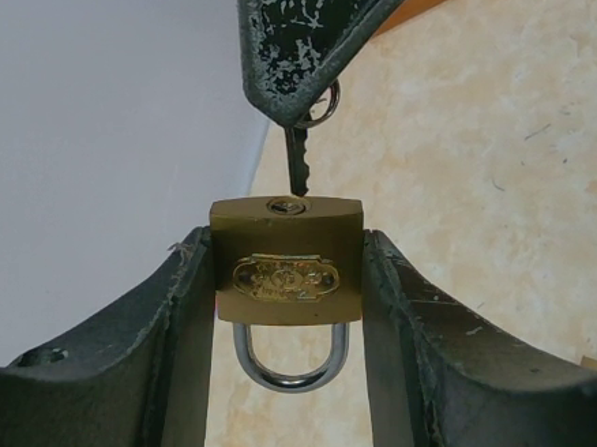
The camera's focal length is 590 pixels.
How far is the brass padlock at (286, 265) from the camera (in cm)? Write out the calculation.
Real size ≈ 3.1 cm
Edge pixels: (286, 196), (286, 325)
Size in the image = 325 − 196 = 129 px
Depth = focal length × real size ÷ size in the image = 590 × 3.1 ÷ 129 = 14.2 cm
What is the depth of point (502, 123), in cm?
52.3
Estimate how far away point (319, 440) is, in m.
0.523
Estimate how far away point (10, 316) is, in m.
0.586
